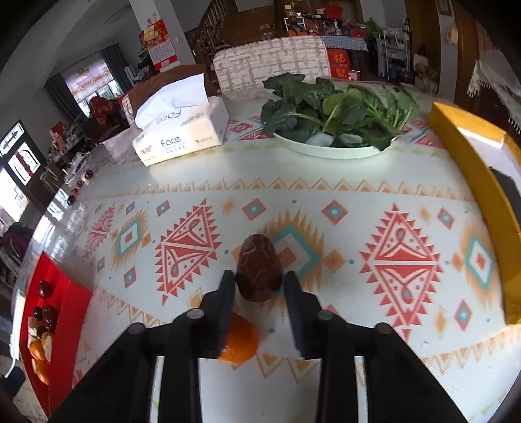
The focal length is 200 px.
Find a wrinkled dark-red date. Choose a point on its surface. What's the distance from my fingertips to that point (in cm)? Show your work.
Where the fingertips would meet: pixel (259, 279), depth ≈ 12.9 cm
Wrinkled dark-red date: pixel (259, 270), depth ≈ 11.6 cm
Forward = object depth − fingertip depth = 11.6 − 12.9 = -1.3 cm
Right of the fingertips ≈ 0.0 cm
Down from the fingertips ≈ -1.0 cm
Total distance = √(forward² + right² + down²) = √((-1.3)² + 0.0² + (-1.0)²) = 1.6 cm
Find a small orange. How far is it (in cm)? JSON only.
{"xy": [241, 342], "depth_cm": 9.5}
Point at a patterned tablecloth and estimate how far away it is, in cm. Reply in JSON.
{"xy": [341, 182], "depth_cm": 17.5}
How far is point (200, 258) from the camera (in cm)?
16.3
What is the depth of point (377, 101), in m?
0.155
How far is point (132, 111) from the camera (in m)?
0.690
